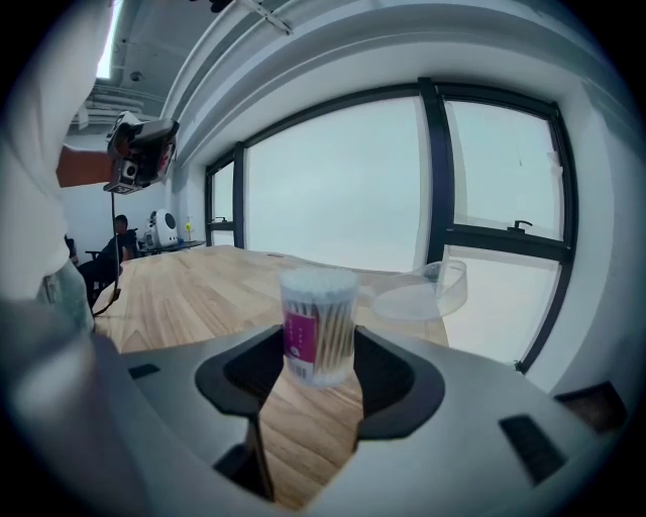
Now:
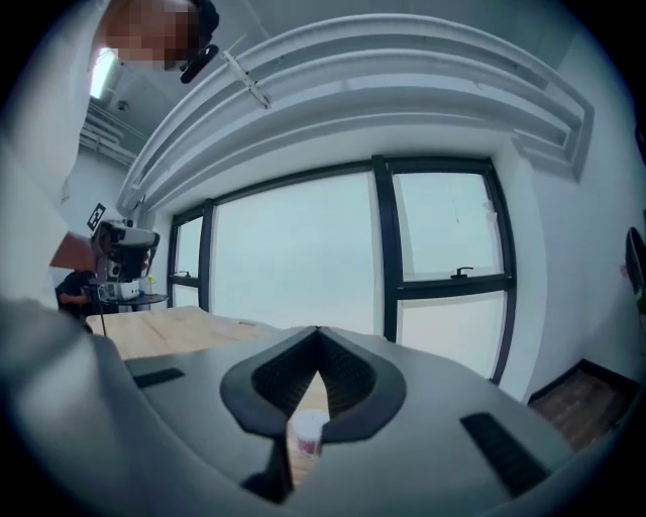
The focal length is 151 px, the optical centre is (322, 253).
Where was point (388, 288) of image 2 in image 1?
[434, 229]
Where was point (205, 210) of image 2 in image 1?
[236, 154]
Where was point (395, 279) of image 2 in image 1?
[444, 219]
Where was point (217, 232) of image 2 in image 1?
[249, 176]
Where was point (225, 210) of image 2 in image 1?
[256, 152]
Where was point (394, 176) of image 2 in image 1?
[446, 102]
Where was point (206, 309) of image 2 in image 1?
[240, 247]
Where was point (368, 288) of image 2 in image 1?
[412, 228]
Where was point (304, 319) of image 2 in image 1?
[337, 259]
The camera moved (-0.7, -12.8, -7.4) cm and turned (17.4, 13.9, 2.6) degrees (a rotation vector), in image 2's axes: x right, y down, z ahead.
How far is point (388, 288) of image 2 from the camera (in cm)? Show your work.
Same point in image 1: (434, 229)
Lens distortion: too large to triangulate
Depth by eye ≈ 82.4 cm
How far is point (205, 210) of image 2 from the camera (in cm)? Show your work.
Same point in image 1: (236, 154)
Lens distortion: too large to triangulate
Depth by eye ≈ 134.9 cm
